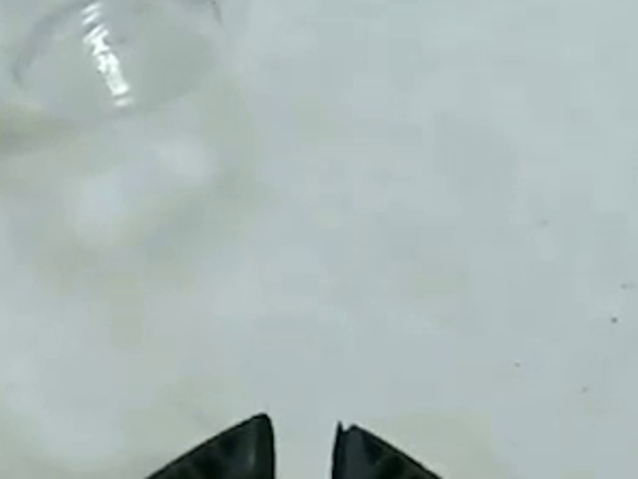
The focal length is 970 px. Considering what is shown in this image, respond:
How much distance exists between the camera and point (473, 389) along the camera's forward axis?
0.541 ft

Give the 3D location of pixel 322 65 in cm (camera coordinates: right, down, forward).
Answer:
(0.1, -3.2, 18.4)

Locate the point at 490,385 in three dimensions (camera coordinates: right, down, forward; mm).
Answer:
(30, 25, 165)

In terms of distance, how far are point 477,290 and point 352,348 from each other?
0.025m

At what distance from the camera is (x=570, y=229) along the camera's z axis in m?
0.176

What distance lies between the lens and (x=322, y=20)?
18.7 cm

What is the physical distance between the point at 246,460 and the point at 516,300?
0.220 feet

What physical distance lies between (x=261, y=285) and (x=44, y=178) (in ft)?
0.142

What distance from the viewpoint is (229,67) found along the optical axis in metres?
0.183

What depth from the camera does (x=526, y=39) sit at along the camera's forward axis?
0.188 m

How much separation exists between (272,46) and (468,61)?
3.7 centimetres

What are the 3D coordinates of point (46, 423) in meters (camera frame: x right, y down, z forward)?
(-0.045, 0.031, 0.161)

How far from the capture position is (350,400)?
163mm

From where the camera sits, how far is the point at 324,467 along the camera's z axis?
159 mm

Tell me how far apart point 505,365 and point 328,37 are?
0.069m

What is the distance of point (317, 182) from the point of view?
0.176m

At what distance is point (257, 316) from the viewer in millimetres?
168

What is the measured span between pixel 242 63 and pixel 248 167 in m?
0.020
